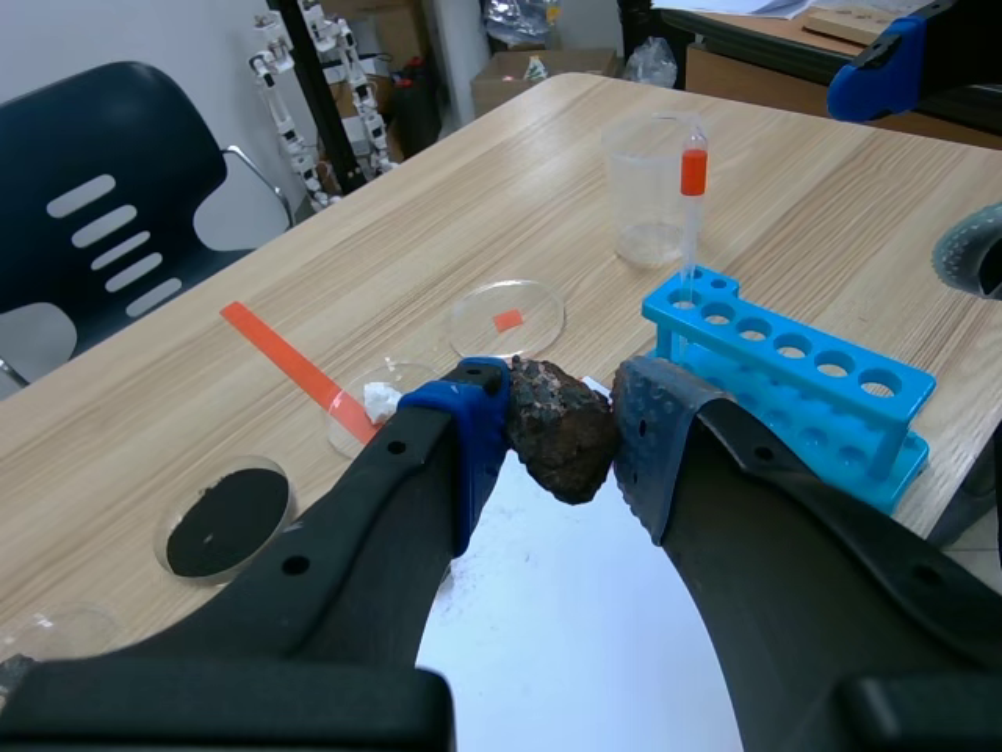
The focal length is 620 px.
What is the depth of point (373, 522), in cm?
8.4
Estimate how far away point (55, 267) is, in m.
0.988
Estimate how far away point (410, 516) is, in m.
0.095
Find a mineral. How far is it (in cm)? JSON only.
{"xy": [561, 425], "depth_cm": 12.9}
